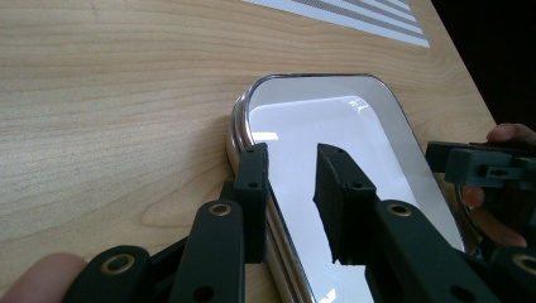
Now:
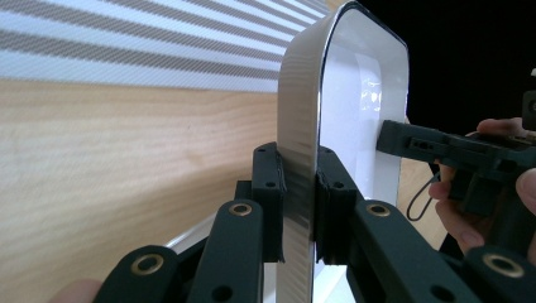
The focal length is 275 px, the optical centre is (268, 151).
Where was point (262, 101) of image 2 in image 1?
[341, 33]
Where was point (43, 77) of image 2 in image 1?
out of view
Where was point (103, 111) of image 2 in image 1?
[233, 17]
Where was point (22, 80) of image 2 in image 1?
out of view
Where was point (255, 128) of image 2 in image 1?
[339, 53]
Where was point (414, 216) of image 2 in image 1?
hidden
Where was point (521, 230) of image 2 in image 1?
out of view
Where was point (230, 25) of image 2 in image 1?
out of view
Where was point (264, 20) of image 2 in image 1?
out of view
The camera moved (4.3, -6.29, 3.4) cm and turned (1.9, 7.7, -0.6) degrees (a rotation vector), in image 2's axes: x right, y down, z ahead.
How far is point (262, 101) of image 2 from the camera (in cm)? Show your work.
Match in image 1: (341, 33)
Lens distortion: small
Without the rotation = (341, 33) rotated by (-1.9, -7.7, 0.6) degrees = (303, 47)
Shift in y = 47 − 101 = -54 px
Pixels from centre = 47 − 151 = -104 px
Depth = (focal length × move down − pixels from centre × move ahead) / shift = (275 × (-6.29) − (-104) × 3.4) / (-54) = (-1729.75 − (-353.6)) / (-54) = -1376.15 / (-54) = 25.5 cm
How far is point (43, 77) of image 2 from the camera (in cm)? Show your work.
Match in image 1: out of view, so can't triangulate
Depth by eye ≈ 13.4 cm
